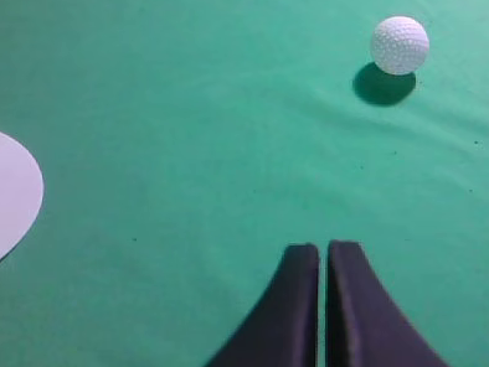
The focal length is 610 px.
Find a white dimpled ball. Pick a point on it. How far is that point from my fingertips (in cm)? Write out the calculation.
Where the fingertips would meet: pixel (326, 289), depth ≈ 12.0 cm
White dimpled ball: pixel (399, 44), depth ≈ 40.0 cm
Forward = object depth − fingertip depth = 40.0 − 12.0 = 28.0 cm
Right of the fingertips ≈ 5.3 cm
Down from the fingertips ≈ -8.8 cm
Total distance = √(forward² + right² + down²) = √(28.0² + 5.3² + (-8.8)²) = 29.8 cm
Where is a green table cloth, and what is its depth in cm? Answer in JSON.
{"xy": [161, 31], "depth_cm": 45.3}
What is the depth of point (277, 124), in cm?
38.6
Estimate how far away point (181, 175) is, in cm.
35.0
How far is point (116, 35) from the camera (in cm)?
44.6
